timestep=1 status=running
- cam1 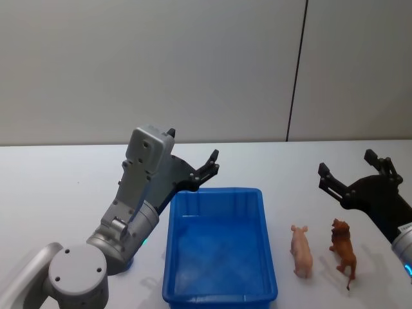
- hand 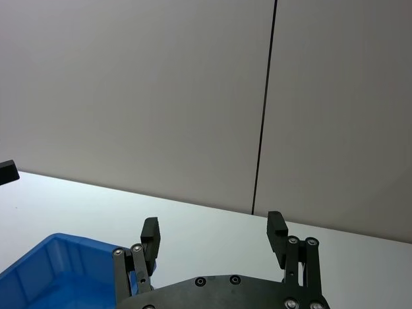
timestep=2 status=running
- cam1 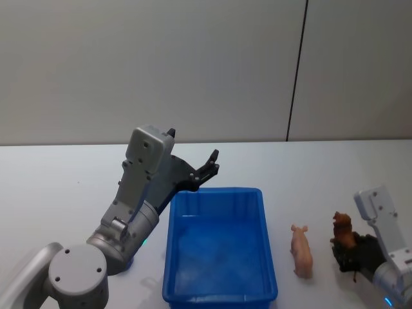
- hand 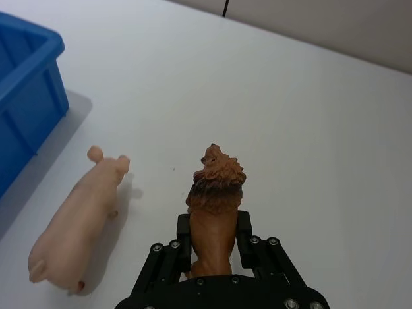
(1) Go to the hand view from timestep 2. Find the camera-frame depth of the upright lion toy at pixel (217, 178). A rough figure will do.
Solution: 16 cm
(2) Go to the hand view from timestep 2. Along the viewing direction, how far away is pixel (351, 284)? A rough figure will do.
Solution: 21 cm
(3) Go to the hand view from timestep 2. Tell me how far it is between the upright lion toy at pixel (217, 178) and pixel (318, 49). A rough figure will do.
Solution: 36 cm
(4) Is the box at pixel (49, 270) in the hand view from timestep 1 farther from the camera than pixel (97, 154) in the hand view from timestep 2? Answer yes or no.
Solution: Yes
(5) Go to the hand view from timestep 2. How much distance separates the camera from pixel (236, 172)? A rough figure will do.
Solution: 16 cm
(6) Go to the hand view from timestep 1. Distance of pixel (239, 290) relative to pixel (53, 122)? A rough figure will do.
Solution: 70 cm
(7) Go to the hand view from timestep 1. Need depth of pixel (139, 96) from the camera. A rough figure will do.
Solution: 57 cm
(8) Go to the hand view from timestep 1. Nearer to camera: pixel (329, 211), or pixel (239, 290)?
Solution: Pixel (239, 290)
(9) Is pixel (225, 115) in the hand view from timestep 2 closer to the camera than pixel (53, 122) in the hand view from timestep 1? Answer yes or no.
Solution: Yes
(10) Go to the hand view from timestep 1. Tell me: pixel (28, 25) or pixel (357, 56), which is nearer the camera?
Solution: Pixel (357, 56)
